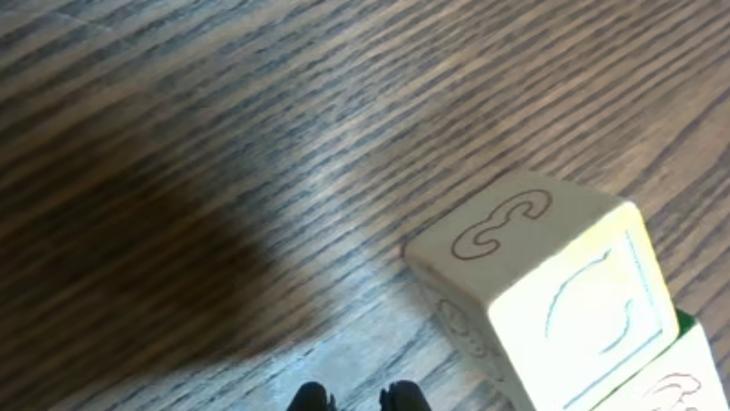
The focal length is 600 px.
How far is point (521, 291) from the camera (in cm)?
8.7
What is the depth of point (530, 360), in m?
0.091
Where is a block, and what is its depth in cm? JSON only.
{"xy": [533, 263], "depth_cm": 8.8}
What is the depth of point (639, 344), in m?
0.098
